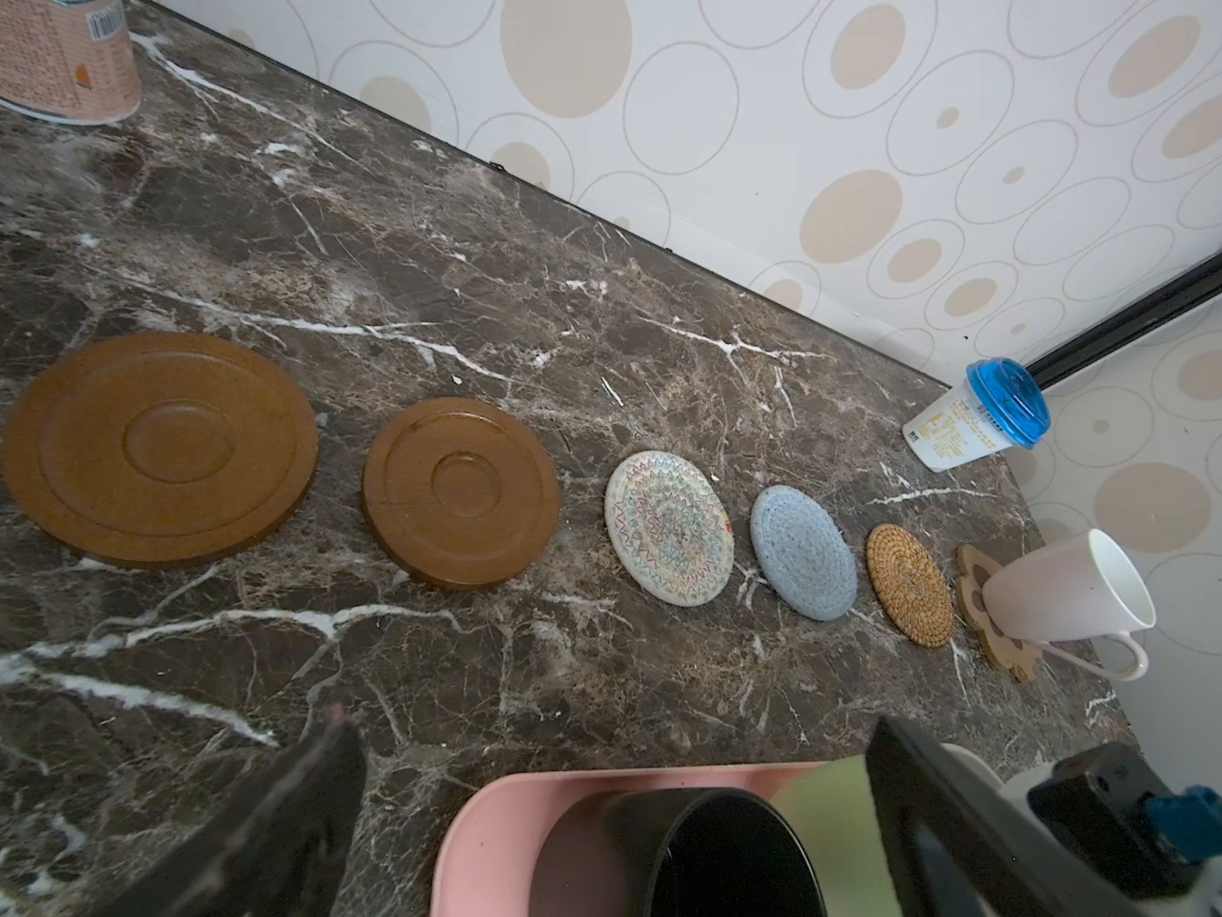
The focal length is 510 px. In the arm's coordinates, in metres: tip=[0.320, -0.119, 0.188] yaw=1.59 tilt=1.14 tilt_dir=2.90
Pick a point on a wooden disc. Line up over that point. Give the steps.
Wooden disc: at (162, 431)
Spot straight below the gripper: (418, 797)
Offset right in the image: about -0.142 m
Offset up in the image: about 0.129 m
Image right, in the arm's axes = (cos(yaw), sin(yaw)) = (cos(1.59), sin(1.59)) = (-0.019, 1.000)
Image up, in the arm's axes = (-sin(yaw), cos(yaw)) = (-1.000, -0.019)
Move = offset right * image right + offset up * image up = -0.142 * (-0.019, 1.000) + 0.129 * (-1.000, -0.019) = (-0.126, -0.144) m
Goal = tip + move = (0.320, -0.119) + (-0.126, -0.144) = (0.194, -0.263) m
Length of the move = sqrt((-0.126)^2 + (-0.144)^2) = 0.191 m
Lined up before the move (within 0.02 m)? 0.191 >= 0.02, so no
